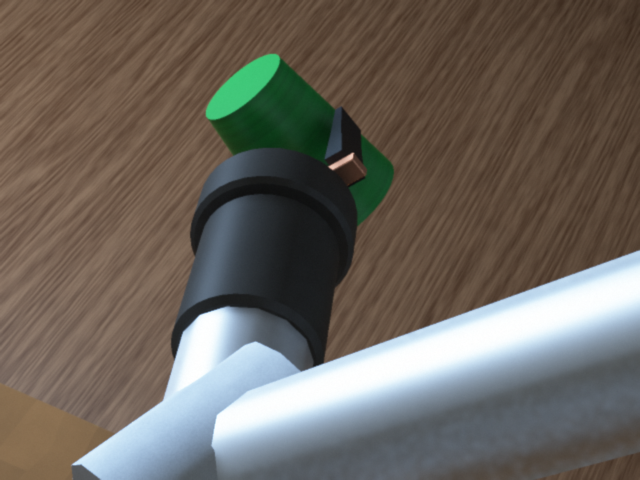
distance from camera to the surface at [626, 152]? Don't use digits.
eight feet

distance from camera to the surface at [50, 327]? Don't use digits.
seven feet

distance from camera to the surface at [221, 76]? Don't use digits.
nine feet

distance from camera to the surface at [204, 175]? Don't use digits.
eight feet

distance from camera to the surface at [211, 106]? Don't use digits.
two feet

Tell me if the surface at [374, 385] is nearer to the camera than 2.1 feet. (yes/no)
yes

